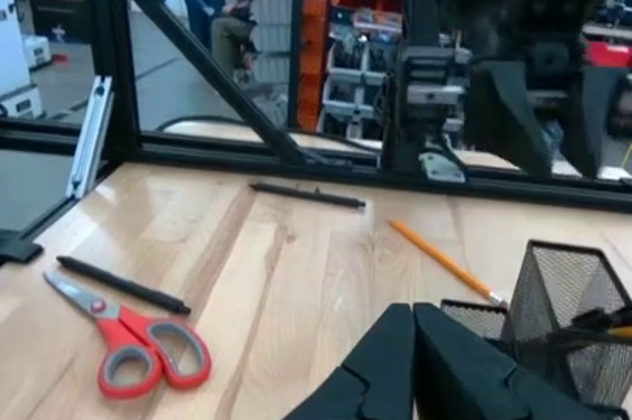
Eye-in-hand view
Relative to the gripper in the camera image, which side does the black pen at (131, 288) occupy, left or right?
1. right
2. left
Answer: 2.
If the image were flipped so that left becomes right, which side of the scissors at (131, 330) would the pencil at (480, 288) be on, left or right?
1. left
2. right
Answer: 1.
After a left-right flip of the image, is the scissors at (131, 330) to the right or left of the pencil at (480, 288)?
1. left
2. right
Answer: 2.
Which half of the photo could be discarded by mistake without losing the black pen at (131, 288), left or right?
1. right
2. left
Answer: 1.
